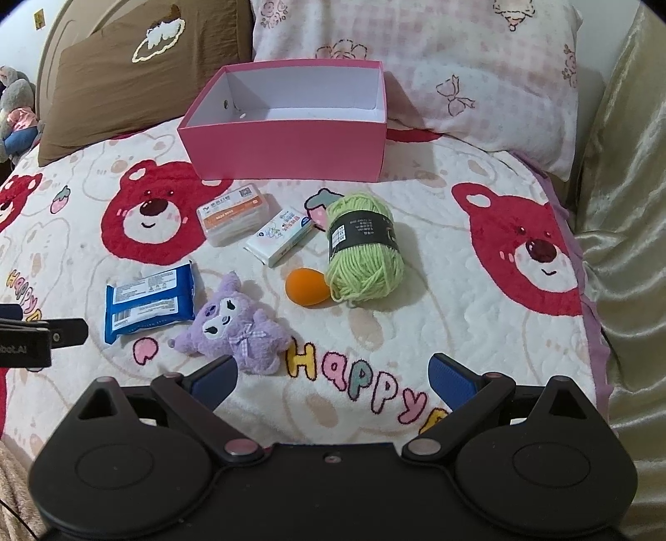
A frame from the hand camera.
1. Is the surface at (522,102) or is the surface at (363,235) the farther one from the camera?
the surface at (522,102)
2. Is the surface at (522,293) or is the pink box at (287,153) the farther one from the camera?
the pink box at (287,153)
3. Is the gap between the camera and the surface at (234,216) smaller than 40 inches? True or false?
true
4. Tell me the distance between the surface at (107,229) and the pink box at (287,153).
12.2 inches
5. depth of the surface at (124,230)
15.4 inches
